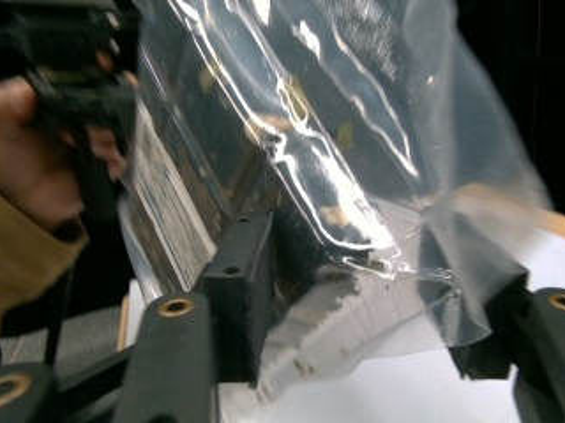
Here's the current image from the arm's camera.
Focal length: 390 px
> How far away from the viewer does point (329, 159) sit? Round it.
9 cm
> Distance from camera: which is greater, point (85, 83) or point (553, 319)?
point (85, 83)
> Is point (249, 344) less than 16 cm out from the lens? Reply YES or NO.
YES
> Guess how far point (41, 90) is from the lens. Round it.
26 cm
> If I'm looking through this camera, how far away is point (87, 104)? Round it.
25 cm
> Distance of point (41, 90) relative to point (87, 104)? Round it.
3 cm
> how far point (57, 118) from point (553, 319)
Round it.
29 cm
